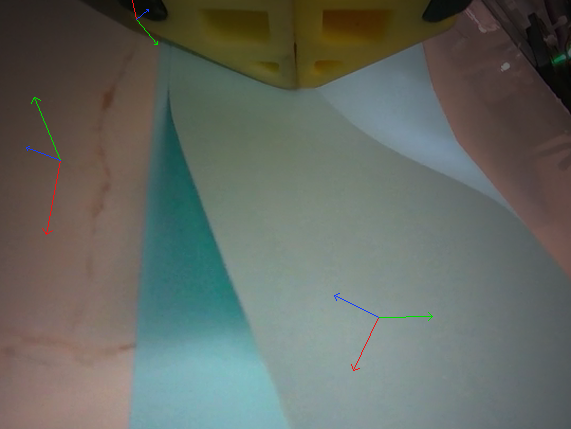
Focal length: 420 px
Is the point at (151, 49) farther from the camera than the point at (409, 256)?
No
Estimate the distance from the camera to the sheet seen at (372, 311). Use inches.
3.2 inches
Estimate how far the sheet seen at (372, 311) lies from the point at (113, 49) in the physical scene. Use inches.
2.5 inches
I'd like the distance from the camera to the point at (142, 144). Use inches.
2.4 inches
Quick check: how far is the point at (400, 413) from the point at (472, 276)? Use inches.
2.1 inches
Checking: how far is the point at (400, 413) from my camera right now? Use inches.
3.0 inches
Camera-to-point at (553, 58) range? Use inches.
13.9 inches
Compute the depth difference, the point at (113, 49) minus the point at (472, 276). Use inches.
-2.0 inches
